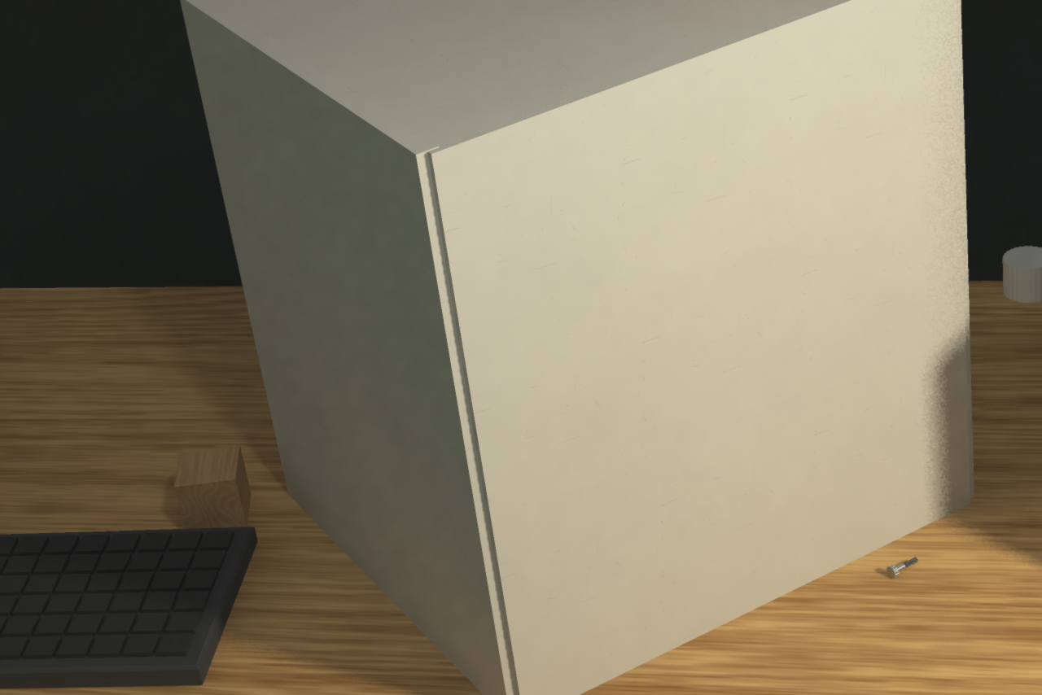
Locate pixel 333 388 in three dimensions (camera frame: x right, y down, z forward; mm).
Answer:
(-101, 22, 1182)

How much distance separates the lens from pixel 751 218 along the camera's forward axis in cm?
107.1

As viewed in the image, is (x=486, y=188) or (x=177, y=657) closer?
(x=486, y=188)

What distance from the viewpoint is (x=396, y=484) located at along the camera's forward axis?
1.148 metres

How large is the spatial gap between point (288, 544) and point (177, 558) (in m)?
0.067

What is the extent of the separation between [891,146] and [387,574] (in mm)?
364

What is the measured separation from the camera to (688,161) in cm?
103.7

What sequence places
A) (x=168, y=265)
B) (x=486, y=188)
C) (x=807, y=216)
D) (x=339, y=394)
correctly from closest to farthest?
(x=486, y=188), (x=807, y=216), (x=339, y=394), (x=168, y=265)

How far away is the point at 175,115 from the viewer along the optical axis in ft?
5.975

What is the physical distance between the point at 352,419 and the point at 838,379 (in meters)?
0.258

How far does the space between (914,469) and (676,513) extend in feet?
0.520

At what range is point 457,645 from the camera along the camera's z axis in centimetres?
115.5

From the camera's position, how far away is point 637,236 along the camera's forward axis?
1039 mm

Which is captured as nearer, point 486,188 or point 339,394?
point 486,188

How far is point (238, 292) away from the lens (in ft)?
5.139

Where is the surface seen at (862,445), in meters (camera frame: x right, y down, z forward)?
(0.182, 0.052, 1.173)

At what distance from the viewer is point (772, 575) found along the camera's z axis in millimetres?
1177
